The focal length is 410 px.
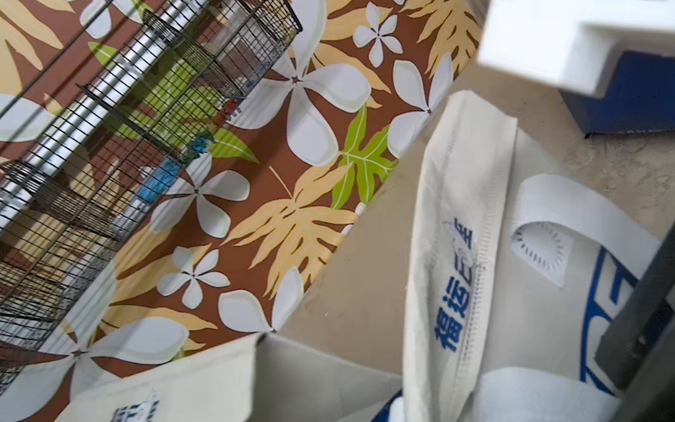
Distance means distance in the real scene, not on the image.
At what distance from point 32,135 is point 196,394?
1.874 feet

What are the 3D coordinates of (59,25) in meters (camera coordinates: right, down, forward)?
(-0.330, -0.211, 0.613)

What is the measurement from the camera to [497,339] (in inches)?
4.82

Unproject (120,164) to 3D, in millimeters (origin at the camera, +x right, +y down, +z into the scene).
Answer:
(-288, -56, 655)

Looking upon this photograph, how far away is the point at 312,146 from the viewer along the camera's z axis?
75.9cm

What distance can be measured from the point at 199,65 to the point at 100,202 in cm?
22.5

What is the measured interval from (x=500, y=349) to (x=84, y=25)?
66.7 cm

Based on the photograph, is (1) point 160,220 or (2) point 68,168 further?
(1) point 160,220

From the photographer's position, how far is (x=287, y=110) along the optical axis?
0.73 meters

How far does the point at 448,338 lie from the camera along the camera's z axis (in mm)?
115

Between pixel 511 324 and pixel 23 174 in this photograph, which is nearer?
pixel 511 324

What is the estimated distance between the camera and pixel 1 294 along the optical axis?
0.63 m

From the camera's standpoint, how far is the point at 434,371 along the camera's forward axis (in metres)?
0.10

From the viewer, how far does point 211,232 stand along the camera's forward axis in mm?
718

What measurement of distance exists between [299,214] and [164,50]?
29.4 cm

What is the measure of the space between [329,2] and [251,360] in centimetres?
68.7

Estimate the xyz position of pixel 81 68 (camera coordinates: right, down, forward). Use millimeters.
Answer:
(-316, -168, 627)

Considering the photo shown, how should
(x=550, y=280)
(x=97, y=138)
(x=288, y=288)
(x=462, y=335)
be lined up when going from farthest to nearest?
(x=288, y=288)
(x=97, y=138)
(x=550, y=280)
(x=462, y=335)

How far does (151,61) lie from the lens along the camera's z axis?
63.1 centimetres

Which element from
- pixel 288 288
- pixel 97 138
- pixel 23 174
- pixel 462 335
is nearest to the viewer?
pixel 462 335

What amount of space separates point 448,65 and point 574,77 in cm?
81.2

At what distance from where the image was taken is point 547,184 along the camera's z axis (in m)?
0.15

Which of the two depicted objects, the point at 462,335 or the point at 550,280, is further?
the point at 550,280
